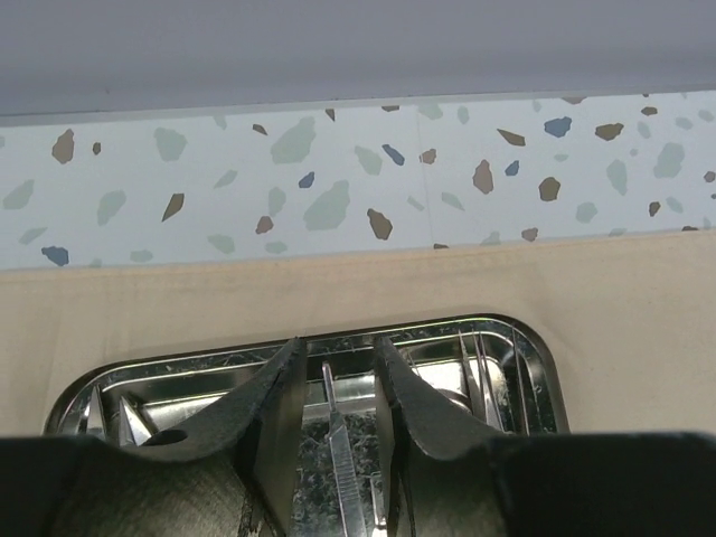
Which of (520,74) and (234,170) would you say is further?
(520,74)

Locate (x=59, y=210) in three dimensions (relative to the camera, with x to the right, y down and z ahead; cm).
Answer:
(-16.6, -3.3, 23.4)

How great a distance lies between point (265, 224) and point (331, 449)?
0.399ft

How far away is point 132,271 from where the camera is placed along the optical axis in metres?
0.226

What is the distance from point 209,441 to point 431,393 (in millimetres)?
47

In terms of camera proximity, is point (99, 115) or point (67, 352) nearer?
point (67, 352)

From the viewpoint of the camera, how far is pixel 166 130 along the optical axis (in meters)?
0.248

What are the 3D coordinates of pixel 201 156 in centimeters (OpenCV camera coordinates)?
(-9.2, -6.6, 24.5)

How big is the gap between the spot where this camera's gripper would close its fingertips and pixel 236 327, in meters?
0.095

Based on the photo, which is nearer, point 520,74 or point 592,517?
point 592,517

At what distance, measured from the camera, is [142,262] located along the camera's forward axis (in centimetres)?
23.0

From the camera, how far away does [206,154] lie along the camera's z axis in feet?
0.806

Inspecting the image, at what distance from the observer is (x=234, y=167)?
245mm

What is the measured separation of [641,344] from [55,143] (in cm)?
34.2

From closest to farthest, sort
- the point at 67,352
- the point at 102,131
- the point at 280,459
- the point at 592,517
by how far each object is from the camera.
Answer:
the point at 592,517, the point at 280,459, the point at 67,352, the point at 102,131

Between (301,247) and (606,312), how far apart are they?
0.169 m

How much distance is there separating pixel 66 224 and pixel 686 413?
343mm

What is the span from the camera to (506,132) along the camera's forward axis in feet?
0.850

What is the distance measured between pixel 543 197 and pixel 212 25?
19.8 centimetres

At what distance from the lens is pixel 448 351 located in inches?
8.80

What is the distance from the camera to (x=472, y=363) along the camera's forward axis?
0.223 meters

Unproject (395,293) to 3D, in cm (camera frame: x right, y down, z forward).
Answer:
(1.6, 1.1, 23.0)

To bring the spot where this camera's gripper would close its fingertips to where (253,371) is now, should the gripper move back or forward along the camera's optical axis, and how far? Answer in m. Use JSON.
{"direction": "forward", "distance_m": 0.068}

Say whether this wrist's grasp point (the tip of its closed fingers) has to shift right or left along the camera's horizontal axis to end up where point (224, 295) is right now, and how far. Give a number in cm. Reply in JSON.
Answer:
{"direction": "left", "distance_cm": 6.5}

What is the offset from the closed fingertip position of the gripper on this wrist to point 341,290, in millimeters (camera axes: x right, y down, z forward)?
(-4, -15, 81)

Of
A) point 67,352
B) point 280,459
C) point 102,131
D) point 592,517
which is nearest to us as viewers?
point 592,517

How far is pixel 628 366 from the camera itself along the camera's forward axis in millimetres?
229
